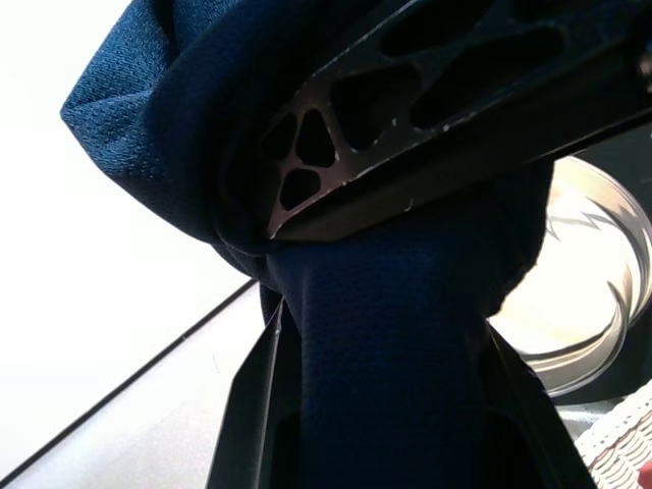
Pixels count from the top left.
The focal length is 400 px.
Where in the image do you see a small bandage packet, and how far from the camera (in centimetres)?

This image doesn't seem to have a small bandage packet in it.

